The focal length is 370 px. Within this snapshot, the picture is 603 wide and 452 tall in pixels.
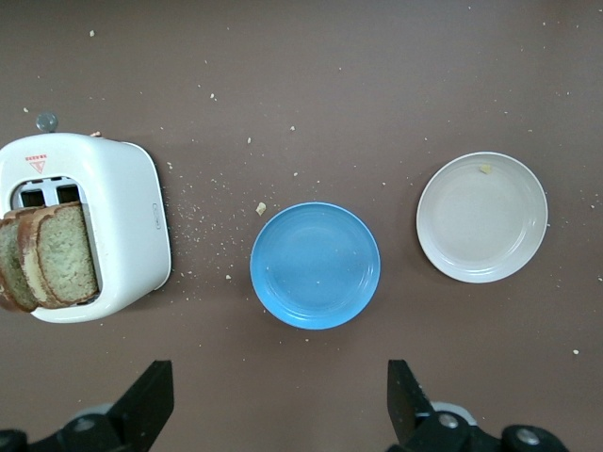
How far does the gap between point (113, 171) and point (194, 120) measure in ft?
0.545

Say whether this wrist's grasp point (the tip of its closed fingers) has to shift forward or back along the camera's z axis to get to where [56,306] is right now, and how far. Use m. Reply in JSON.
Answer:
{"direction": "forward", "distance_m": 0.213}

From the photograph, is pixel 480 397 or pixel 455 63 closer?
pixel 455 63

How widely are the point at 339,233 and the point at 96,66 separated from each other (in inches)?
17.56

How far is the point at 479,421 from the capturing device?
0.602 meters

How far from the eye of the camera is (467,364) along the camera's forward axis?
59.1cm

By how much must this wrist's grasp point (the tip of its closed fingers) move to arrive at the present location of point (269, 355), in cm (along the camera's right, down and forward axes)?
(-4.6, 14.2, 43.1)

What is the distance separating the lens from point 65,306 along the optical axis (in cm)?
38.8

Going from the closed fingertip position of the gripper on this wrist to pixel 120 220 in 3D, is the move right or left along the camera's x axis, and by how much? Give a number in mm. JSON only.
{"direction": "left", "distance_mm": 208}

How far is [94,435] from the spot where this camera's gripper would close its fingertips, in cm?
8.1

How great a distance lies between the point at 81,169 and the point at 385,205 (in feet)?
1.340

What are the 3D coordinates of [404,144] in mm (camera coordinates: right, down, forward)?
(152, -130, 553)

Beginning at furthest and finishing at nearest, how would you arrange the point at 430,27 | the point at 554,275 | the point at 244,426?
the point at 244,426 > the point at 554,275 > the point at 430,27

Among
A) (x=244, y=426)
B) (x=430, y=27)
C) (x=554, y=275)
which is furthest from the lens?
(x=244, y=426)

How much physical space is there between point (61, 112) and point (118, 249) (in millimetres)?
286

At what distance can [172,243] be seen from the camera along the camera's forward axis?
1.889 ft

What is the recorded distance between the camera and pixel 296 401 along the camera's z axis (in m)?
0.604

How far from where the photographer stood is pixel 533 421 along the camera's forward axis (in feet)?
1.971

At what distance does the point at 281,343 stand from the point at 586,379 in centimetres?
50.1

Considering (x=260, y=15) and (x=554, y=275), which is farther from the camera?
(x=554, y=275)

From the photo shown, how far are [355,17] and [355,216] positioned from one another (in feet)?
0.961

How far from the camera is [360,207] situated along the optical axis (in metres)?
0.565

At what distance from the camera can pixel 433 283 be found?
576 mm

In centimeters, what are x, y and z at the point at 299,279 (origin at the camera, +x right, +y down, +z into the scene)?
(-0.9, 7.7, 57.5)

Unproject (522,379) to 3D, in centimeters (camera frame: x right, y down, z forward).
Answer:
(35.7, 24.6, 59.3)

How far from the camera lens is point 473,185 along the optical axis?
0.552m

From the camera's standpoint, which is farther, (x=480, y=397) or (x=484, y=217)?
(x=480, y=397)
